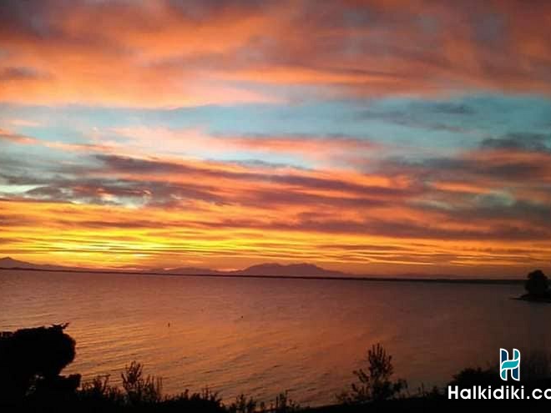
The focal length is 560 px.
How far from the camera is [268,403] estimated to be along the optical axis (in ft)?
128

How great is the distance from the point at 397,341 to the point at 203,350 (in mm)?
26478

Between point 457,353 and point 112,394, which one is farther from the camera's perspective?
point 457,353

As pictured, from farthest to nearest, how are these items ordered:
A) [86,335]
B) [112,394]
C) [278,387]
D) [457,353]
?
[86,335] > [457,353] > [278,387] > [112,394]

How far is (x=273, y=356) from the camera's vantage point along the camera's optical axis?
60969 millimetres

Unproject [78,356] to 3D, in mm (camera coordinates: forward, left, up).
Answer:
(57209, 20196, -15404)

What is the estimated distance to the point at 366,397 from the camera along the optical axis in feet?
92.9

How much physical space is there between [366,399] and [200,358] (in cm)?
3473

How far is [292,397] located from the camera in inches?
1637

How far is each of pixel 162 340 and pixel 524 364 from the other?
4697 centimetres

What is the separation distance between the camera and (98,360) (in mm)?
55517

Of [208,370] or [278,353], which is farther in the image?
[278,353]

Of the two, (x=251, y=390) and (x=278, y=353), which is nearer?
(x=251, y=390)

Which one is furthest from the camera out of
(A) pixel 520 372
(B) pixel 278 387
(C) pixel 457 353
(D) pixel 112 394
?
(C) pixel 457 353

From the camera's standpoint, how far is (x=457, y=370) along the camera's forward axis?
5164cm

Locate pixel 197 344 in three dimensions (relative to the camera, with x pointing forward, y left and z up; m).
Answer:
(72.13, 10.09, -17.86)

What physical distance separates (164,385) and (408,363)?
2478 centimetres

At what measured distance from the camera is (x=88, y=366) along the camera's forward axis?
51.8 metres

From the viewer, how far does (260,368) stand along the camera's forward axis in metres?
52.8

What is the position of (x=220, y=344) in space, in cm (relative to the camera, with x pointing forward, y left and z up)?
(7141, 700, -1769)

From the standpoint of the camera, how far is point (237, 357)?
59990 millimetres

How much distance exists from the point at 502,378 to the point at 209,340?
54.3 metres

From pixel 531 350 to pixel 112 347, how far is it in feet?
161
